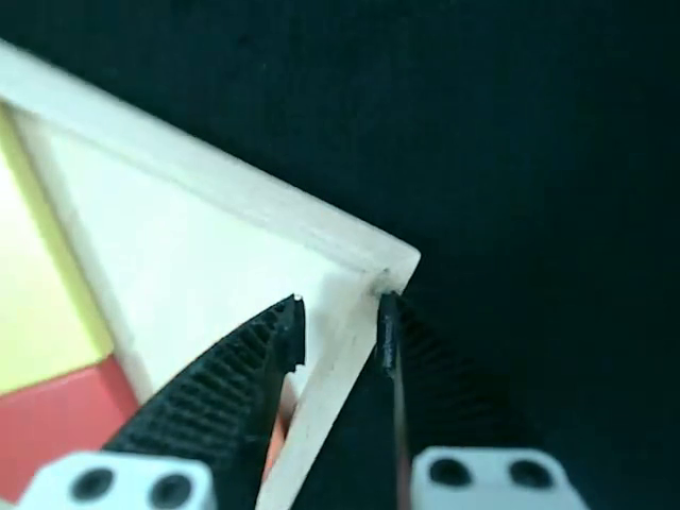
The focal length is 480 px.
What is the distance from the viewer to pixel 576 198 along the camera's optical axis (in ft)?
0.405

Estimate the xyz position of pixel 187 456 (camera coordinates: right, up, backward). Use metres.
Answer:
(-0.024, -0.034, -0.080)

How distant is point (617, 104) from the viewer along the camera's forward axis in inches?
4.65

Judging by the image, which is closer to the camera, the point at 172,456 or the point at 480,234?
the point at 172,456

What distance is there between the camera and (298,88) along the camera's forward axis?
4.60 inches

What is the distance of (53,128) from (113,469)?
88 millimetres

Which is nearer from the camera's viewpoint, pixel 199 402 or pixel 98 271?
pixel 199 402

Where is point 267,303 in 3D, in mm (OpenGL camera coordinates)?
(-19, -16, -135)

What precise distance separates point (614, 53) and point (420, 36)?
0.047m

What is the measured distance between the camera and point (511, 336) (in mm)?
133

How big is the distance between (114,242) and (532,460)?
0.110 metres

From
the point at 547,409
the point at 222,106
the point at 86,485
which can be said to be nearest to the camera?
the point at 86,485

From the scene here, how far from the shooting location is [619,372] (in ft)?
0.446

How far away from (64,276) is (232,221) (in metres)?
0.045

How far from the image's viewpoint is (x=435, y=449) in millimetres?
78

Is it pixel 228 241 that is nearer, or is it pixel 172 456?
pixel 172 456

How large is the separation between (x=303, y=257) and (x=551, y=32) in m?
0.082

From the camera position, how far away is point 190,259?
131 mm

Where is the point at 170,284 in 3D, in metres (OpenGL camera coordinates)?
(-0.045, -0.010, -0.133)

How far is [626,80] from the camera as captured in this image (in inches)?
4.59

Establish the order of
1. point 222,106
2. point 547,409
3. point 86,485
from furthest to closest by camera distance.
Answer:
point 547,409 → point 222,106 → point 86,485

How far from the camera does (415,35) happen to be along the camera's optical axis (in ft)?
0.374

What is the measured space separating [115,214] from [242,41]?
55mm
